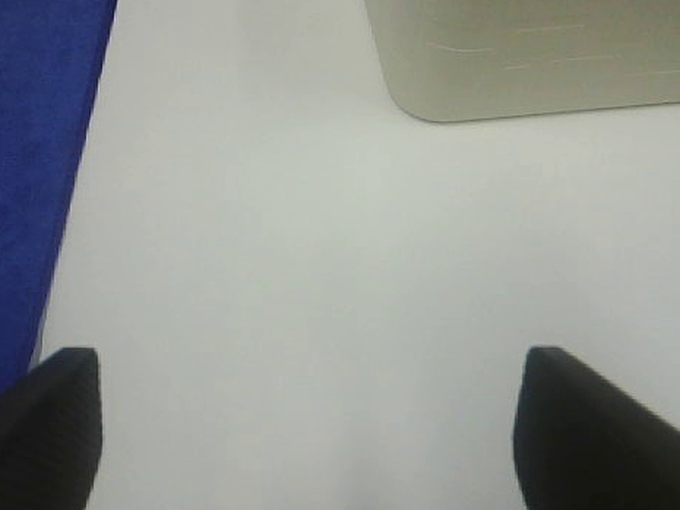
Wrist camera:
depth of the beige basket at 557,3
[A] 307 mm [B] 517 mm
A

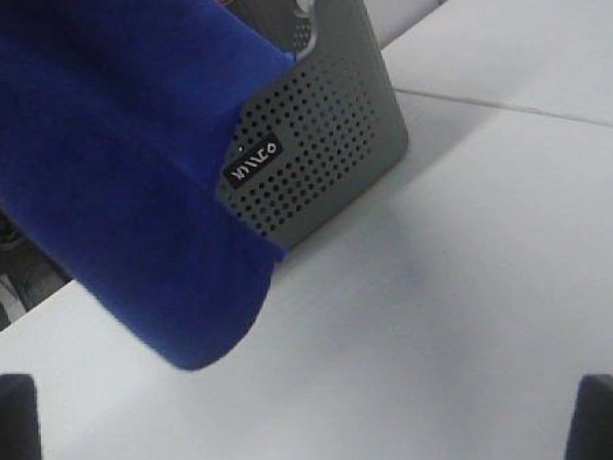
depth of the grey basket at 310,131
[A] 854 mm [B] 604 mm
B

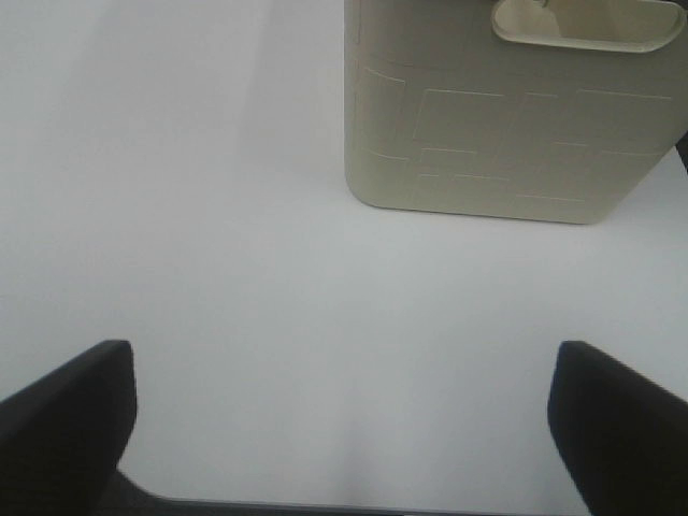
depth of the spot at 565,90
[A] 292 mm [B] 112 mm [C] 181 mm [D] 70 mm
A

